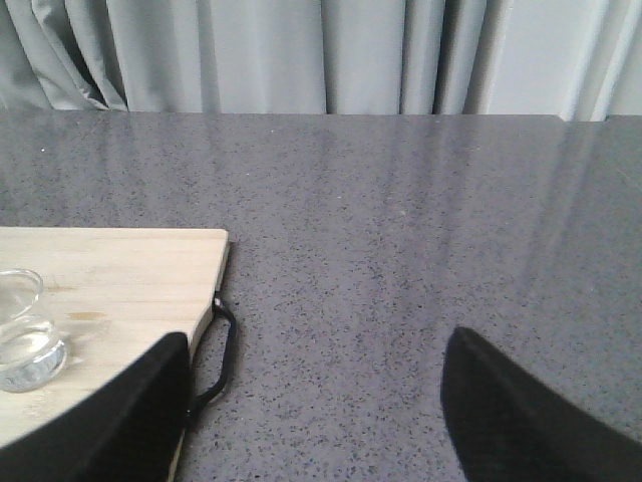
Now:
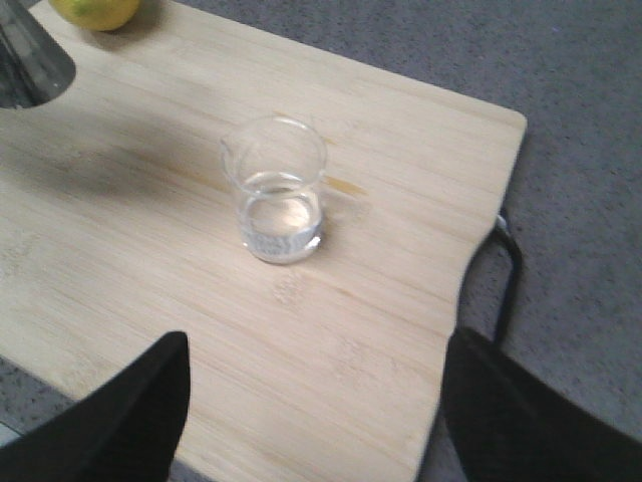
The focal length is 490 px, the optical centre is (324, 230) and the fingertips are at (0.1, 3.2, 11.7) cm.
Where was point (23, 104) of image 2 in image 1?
out of view
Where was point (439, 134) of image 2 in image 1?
[162, 258]
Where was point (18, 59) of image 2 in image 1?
out of view
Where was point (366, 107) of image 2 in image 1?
[101, 256]
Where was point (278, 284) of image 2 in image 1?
[30, 405]
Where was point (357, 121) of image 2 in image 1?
[93, 267]
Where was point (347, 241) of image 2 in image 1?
[92, 353]
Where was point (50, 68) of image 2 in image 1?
out of view
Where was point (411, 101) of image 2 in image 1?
[138, 243]
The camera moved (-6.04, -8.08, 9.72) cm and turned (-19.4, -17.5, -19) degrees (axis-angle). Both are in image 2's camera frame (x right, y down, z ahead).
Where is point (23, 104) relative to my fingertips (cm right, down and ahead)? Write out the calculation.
Match in image 1: out of view, so can't triangulate
Depth by eye ≈ 22.6 cm
Right of the camera ≈ -13.7 cm
Down from the camera ≈ -5.7 cm
From the fingertips = (right, down, depth) - fingertips = (-13.7, -5.7, 22.6) - (0.1, 3.2, 11.7) = (-13.8, -8.9, 10.9) cm
Between the fingers? no
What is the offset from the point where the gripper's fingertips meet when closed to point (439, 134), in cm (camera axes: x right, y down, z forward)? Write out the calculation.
Match in image 1: (162, 258)
Lens distortion: small
Without the rotation = (162, 258) rotated by (19.4, 17.5, 19) degrees = (339, 62)
Parallax in x = 339 - 439 = -100 px
Pixels from centre = 339 - 324 = 15 px
Depth = (focal length * move right - pixels from centre * move ahead) / parallax = (490 * (-6.04) - 15 * 9.72) / (-100) = (-2959.6 - 145.8) / (-100) = -3105.4 / (-100) = 31.1 cm
Right of the camera = (x - centre x) * depth / focal length = (439 - 324) * 31.1 / 490 = 7.3 cm
Down from the camera = (y - centre y) * depth / focal length = (134 - 230) * 31.1 / 490 = -6.1 cm
From the fingertips = (right, down, depth) - fingertips = (7.3, -6.1, 31.1) - (0.1, 3.2, 11.7) = (7.2, -9.3, 19.4) cm
Between the fingers? no
